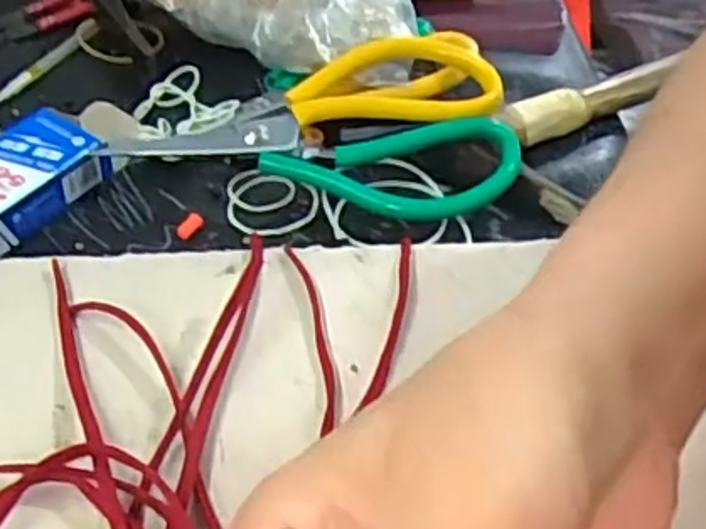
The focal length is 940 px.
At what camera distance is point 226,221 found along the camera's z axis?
1.440 ft

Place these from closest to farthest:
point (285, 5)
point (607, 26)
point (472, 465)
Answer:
point (472, 465) < point (285, 5) < point (607, 26)

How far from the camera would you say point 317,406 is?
1.102 ft

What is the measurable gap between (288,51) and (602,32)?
60.20 inches

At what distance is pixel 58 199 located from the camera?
1.433ft

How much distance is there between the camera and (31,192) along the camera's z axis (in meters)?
0.413

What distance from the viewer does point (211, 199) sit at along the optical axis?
44.9 centimetres

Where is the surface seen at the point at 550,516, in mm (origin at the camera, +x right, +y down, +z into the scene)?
(33, 42, 157)

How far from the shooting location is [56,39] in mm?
532

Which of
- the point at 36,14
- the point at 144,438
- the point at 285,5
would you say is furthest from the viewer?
the point at 36,14

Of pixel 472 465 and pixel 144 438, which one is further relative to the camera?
pixel 144 438

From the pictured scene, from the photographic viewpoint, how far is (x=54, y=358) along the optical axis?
343mm

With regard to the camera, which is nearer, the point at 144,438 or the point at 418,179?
the point at 144,438

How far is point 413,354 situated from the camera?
0.354m

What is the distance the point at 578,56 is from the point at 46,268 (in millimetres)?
350

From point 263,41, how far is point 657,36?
1634 mm

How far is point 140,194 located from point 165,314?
0.335 feet

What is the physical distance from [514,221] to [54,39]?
0.283m

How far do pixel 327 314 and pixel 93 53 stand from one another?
0.827ft

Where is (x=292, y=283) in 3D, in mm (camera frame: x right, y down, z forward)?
(-24, 8, 373)

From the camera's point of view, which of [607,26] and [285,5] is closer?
[285,5]

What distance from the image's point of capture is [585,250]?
21.4 centimetres

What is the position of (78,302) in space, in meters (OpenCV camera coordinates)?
(-0.105, 0.014, 0.359)
